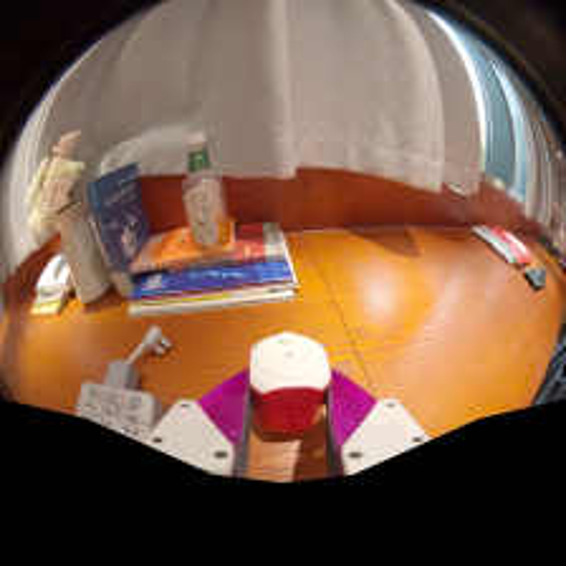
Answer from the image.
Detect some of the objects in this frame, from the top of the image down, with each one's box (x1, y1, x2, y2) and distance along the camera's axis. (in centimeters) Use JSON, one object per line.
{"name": "clear glass bottle", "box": [182, 134, 230, 258], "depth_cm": 30.1}
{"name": "blue book", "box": [86, 164, 152, 298], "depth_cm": 31.5}
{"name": "orange book", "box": [129, 220, 235, 273], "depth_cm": 39.5}
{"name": "blue book", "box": [129, 260, 293, 301], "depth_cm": 35.9}
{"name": "white power strip", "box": [341, 399, 430, 475], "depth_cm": 7.0}
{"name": "white power strip", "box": [144, 399, 235, 475], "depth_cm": 6.9}

